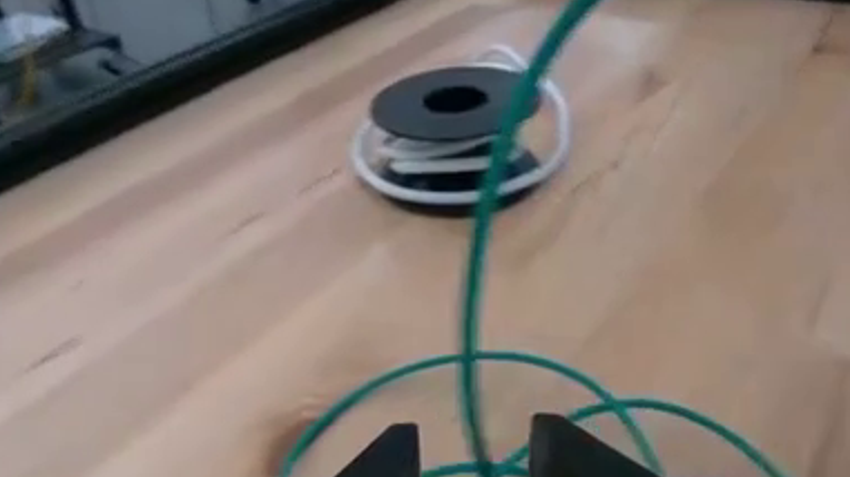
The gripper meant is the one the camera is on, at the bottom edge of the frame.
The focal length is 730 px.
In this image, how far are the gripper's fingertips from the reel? roughly 0.179 metres
